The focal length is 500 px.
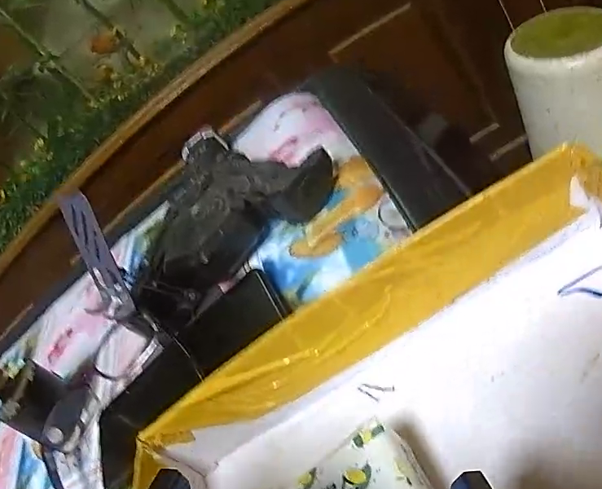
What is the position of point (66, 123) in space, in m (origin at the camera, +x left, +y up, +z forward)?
(0.605, 0.340, 1.188)

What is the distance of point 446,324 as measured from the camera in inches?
7.54

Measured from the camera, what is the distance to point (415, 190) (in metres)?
0.29

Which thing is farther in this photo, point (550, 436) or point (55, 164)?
point (55, 164)

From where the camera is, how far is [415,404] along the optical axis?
0.596 feet

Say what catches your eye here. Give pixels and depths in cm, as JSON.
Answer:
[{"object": "yellow-taped white foam box", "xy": [489, 249], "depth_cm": 18.0}]

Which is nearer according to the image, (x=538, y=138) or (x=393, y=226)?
(x=393, y=226)

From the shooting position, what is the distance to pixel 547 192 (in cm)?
16.8

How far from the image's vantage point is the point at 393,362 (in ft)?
0.65

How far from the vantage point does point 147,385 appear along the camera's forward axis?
12.37 inches

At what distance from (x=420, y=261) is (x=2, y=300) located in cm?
145.2

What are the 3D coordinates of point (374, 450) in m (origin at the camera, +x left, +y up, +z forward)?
(-0.024, -0.067, 0.154)

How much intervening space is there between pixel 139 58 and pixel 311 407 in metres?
1.15

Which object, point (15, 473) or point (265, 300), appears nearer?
point (265, 300)

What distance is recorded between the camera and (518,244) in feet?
0.59

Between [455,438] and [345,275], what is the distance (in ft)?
0.42

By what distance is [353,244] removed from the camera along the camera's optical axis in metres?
0.29

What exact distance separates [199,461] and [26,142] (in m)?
1.24
